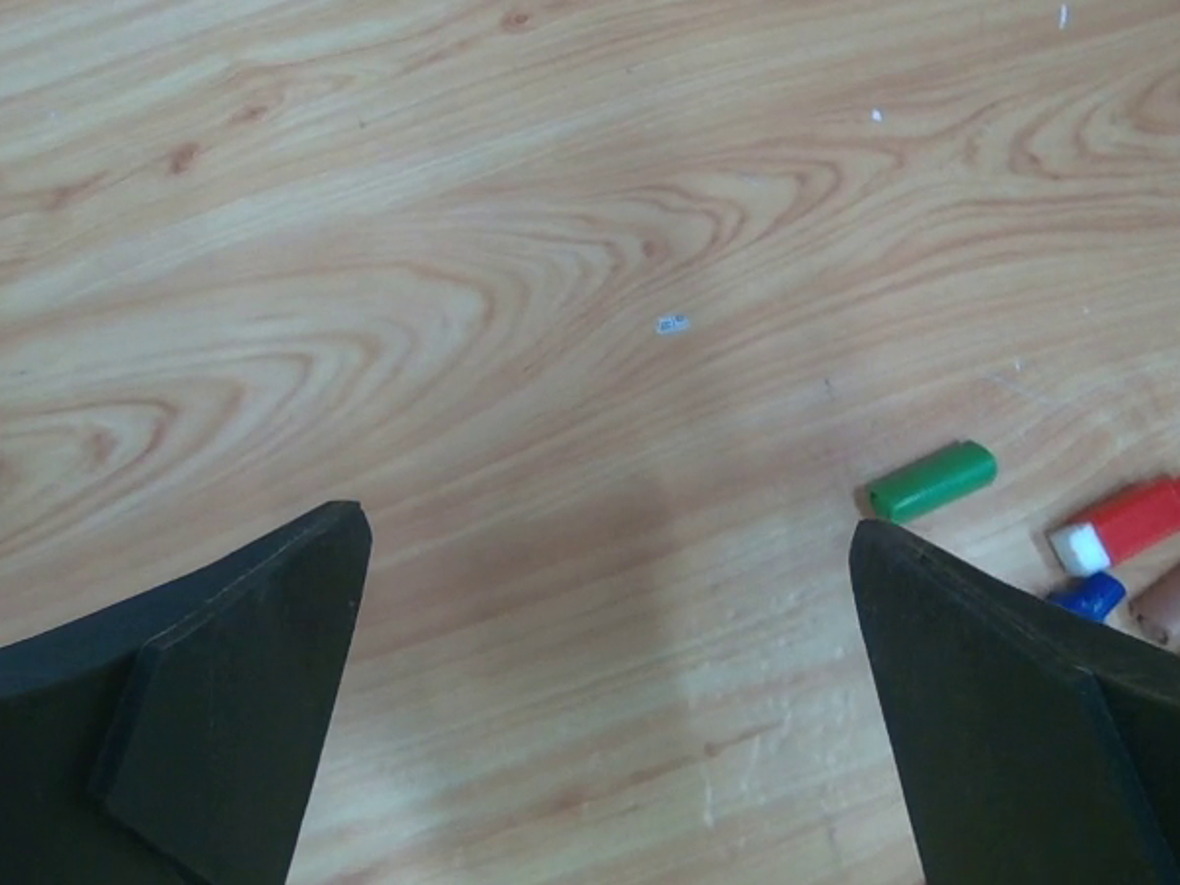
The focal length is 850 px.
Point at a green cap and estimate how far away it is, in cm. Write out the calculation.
Pixel: (931, 482)
Edges: (860, 515), (991, 454)
Size in pixels = √((991 - 860)² + (515 - 454)²) = 145 px
Real size ≈ 3.6 cm
Depth = focal length · real size / size in pixels = 850 · 3.6 / 145 = 21.1 cm
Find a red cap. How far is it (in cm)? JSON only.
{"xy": [1138, 519], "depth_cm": 20.8}
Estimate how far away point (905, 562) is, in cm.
12.4
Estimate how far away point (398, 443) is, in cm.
21.4
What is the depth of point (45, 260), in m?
0.215
